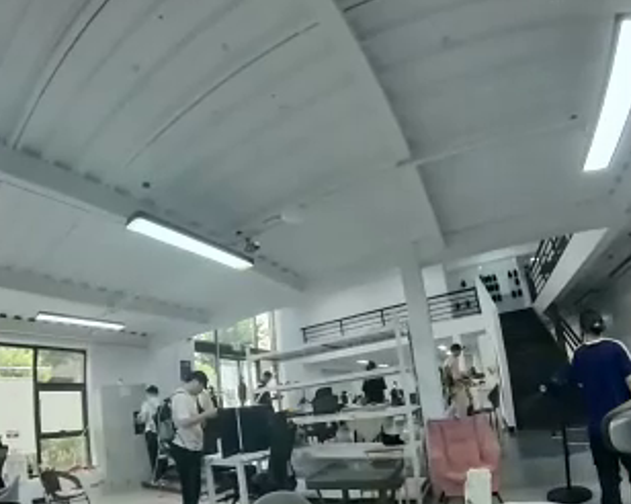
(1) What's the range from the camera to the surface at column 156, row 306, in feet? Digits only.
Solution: 13.9
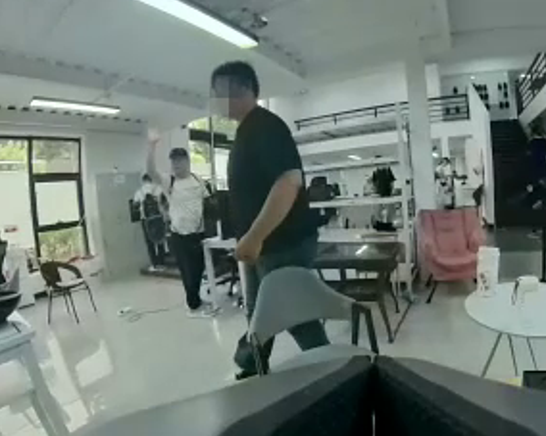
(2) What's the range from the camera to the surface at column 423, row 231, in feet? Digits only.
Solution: 9.2
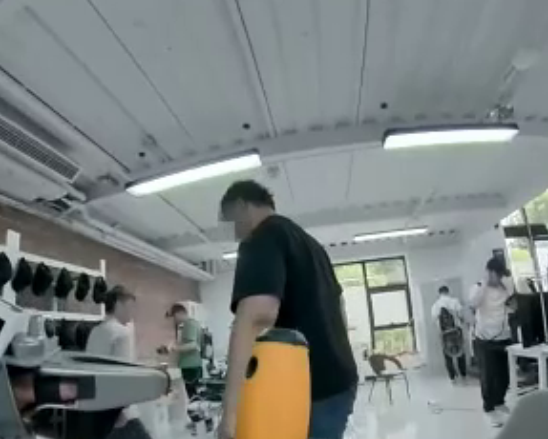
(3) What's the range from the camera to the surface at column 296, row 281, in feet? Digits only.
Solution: 3.0
